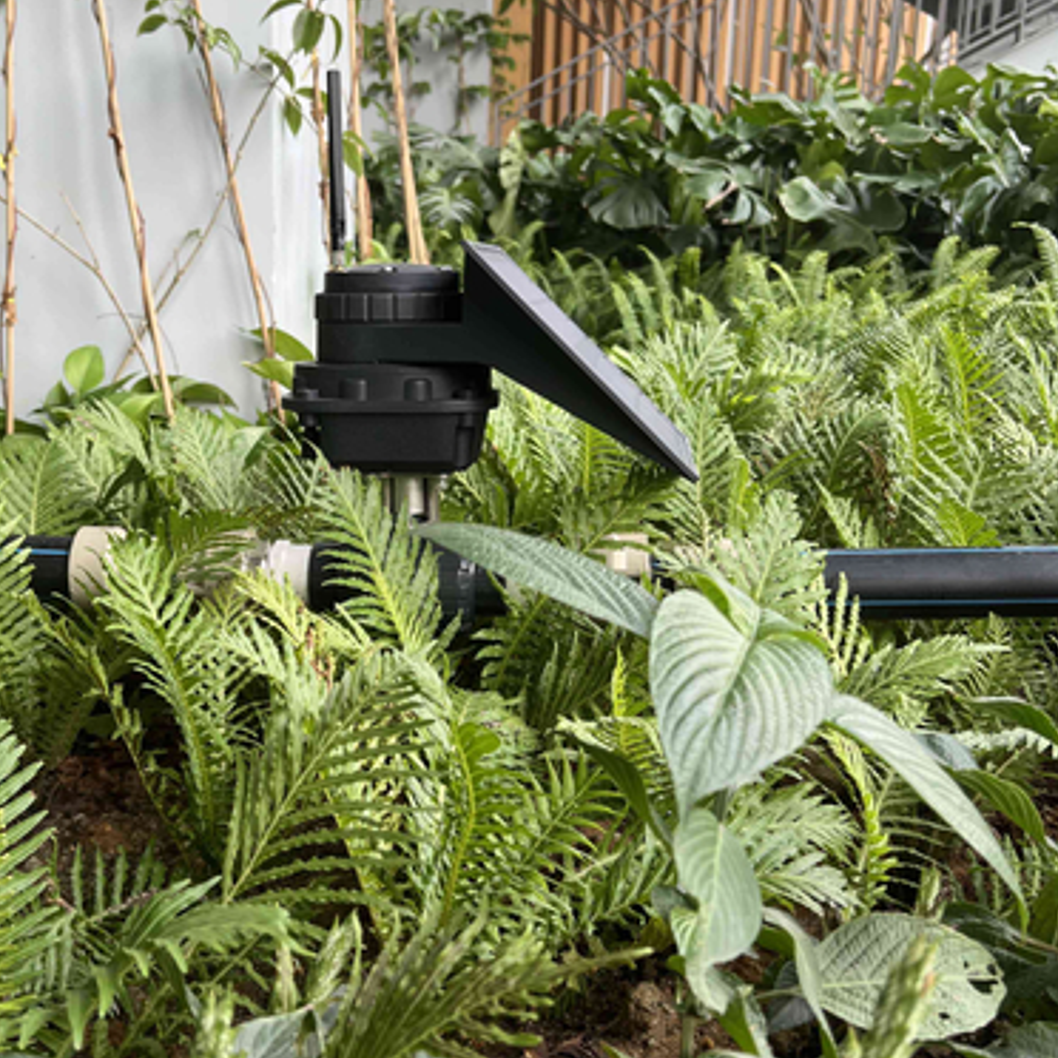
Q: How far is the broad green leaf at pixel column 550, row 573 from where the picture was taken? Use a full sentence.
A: The broad green leaf at pixel column 550, row 573 is at a depth of 64.8 cm.
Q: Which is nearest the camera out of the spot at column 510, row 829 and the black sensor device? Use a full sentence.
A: Looking at the spot at column 510, row 829 and the black sensor device, the camera sits closer to the spot at column 510, row 829.
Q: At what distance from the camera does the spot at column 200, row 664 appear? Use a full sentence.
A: In this image, the depth of the spot at column 200, row 664 is roughly 82.8 cm.
